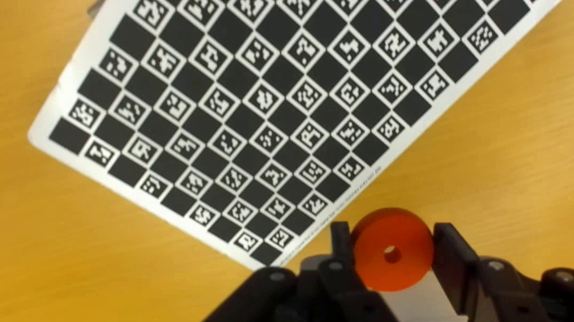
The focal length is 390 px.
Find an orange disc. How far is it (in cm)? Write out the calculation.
Position in the image: (394, 232)
Edges: (388, 208), (399, 290)
Apparent size = √((399 - 388)² + (290 - 208)²) = 83 px
True size ≈ 3.5 cm
Distance = focal length · true size / apparent size = 390 · 3.5 / 83 = 16.4 cm
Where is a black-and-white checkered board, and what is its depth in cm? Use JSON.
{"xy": [246, 118], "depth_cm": 25.8}
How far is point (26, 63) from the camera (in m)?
0.250
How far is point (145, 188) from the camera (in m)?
0.278
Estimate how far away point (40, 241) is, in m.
0.312
